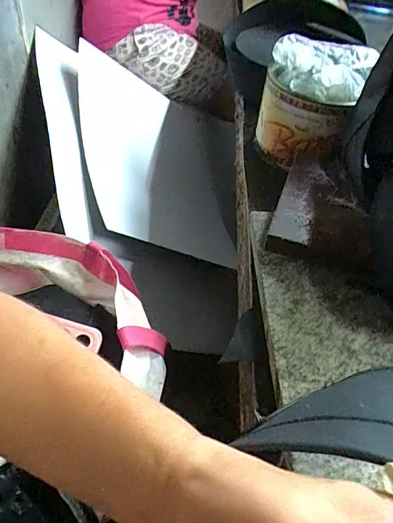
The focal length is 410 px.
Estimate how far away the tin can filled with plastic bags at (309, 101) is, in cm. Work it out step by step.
Edge pixels: (343, 43), (281, 167)
Real size ≈ 18.3 cm
Apparent size = √((343 − 281)² + (167 − 43)²) = 139 px
Depth = focal length × real size ÷ apparent size = 410 × 18.3 ÷ 139 = 54.0 cm
